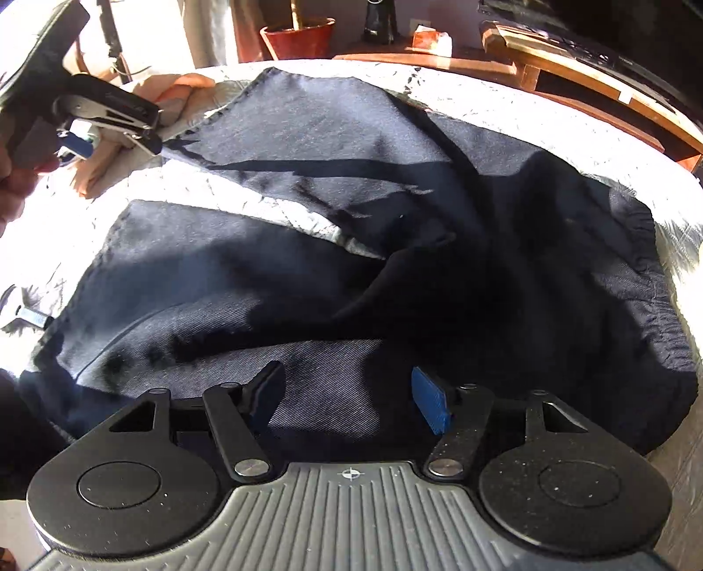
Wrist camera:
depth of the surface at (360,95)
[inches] The depth is 14.0 in.
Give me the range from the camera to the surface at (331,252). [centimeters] 24.8 cm from the camera.
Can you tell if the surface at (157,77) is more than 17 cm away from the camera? yes
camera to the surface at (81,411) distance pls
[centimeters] It's about 18.2 cm away.
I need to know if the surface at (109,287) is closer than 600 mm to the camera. yes
